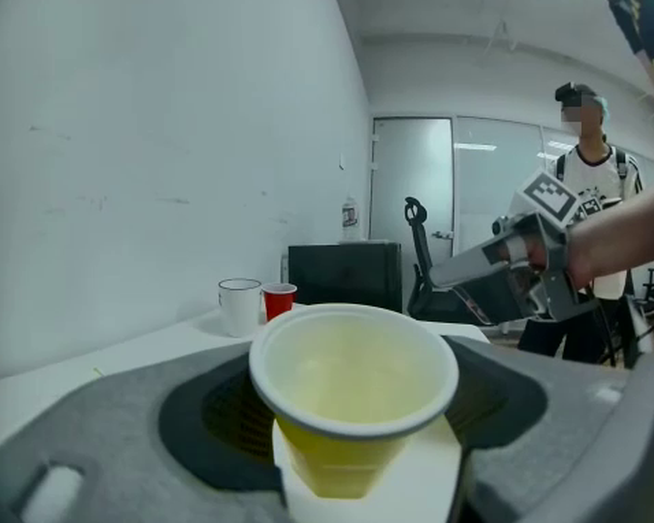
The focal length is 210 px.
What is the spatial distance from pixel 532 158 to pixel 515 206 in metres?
2.630

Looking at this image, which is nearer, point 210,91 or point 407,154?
point 210,91

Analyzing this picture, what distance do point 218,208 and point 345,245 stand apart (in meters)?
0.384

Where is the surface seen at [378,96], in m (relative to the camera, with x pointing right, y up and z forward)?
(0.532, 1.895, 1.890)

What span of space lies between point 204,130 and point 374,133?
213.8 cm

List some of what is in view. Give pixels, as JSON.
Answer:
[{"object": "yellow cup", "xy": [352, 374]}]

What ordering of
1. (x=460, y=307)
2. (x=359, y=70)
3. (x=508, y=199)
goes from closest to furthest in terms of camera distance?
(x=460, y=307) < (x=359, y=70) < (x=508, y=199)

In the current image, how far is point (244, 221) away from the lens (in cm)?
55.7

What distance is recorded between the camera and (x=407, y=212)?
4.443 feet

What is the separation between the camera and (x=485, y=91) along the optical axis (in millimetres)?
1470

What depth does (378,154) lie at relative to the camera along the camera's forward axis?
2.021 meters

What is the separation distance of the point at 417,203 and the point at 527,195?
4.018 ft

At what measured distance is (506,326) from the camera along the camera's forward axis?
1710mm

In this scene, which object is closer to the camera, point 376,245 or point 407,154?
point 376,245

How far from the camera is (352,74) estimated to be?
1249mm

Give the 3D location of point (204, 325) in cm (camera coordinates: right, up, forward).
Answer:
(-25.0, -13.1, 39.5)

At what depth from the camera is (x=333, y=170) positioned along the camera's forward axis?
113.7 cm

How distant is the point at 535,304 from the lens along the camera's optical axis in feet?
0.470
